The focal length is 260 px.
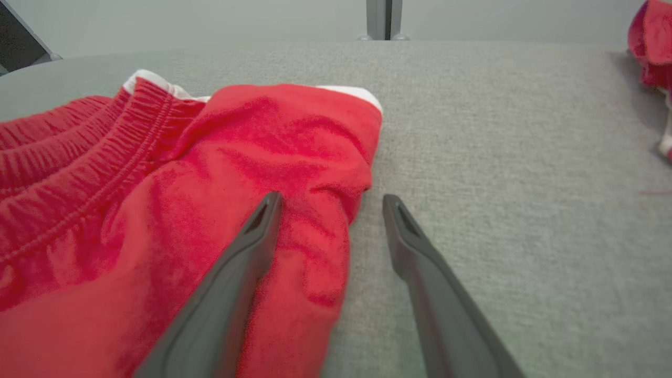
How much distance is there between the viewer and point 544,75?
0.578 feet

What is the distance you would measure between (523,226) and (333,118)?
91mm

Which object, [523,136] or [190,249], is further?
[523,136]

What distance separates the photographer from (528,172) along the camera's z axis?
4.77 inches

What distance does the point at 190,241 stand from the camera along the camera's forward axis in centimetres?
9.9

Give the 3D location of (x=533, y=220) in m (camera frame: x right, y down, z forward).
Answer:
(0.084, 0.015, 0.106)

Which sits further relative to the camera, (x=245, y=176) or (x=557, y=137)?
(x=557, y=137)

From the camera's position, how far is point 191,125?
0.12 metres

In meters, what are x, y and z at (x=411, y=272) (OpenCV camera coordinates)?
(0.023, 0.026, 0.075)

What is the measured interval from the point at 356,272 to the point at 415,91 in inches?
5.08

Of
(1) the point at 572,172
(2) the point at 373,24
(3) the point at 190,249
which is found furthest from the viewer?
(2) the point at 373,24

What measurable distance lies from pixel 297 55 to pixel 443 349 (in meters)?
0.25

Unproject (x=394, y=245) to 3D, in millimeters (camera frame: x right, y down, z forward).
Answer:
(20, 20, 85)

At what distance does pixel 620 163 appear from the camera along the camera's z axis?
120 mm

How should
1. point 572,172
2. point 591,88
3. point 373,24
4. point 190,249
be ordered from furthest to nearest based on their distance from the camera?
point 373,24, point 591,88, point 572,172, point 190,249

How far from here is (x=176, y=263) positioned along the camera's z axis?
0.10 meters

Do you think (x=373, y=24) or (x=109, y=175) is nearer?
(x=109, y=175)

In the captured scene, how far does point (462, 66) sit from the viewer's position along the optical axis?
0.19 metres

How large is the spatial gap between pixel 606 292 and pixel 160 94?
0.20 metres

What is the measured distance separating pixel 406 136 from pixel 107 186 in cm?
14.8

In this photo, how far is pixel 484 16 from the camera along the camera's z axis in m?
0.43

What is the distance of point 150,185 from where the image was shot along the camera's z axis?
10.8 centimetres
